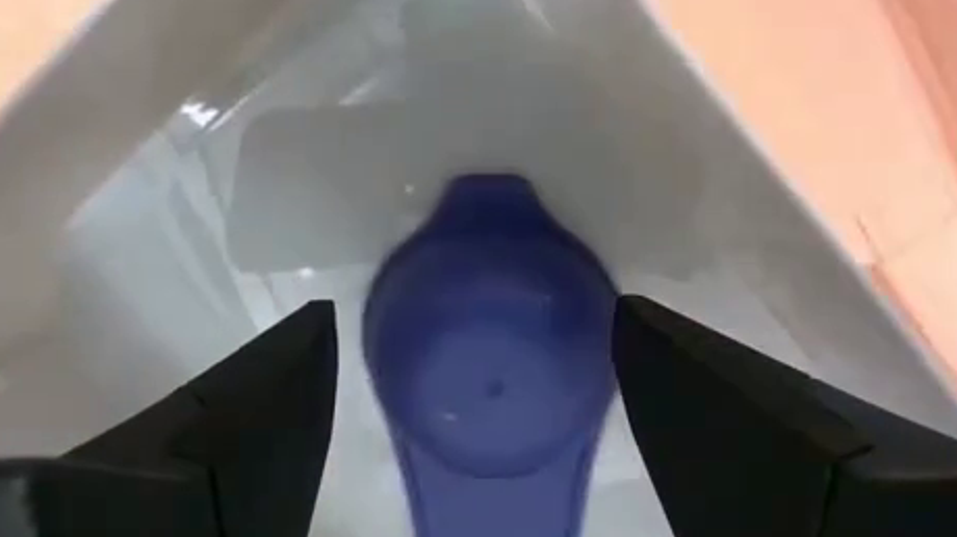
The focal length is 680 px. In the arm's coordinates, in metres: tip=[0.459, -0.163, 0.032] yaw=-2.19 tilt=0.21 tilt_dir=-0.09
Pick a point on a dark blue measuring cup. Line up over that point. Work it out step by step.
Dark blue measuring cup: pixel (487, 352)
Where the gripper would land: (475, 309)
Error right in the picture ≈ 0.002 m
Error up in the picture ≈ -0.008 m
Picture right, in the arm's axes = (cos(yaw), sin(yaw)) = (cos(-2.19), sin(-2.19)) = (-0.580, -0.814)
Picture up, in the arm's axes = (-sin(yaw), cos(yaw)) = (0.814, -0.580)
Move = error right · picture right + error up · picture up = 0.002 · (-0.580, -0.814) + (-0.008) · (0.814, -0.580) = (-0.008, 0.003) m
New position = tip + move = (0.459, -0.163) + (-0.008, 0.003) = (0.451, -0.160) m
Distance to move = √((-0.008)² + 0.003²) = 0.009 m
Lined up before moving (within 0.02 m)? 0.009 < 0.02, so yes
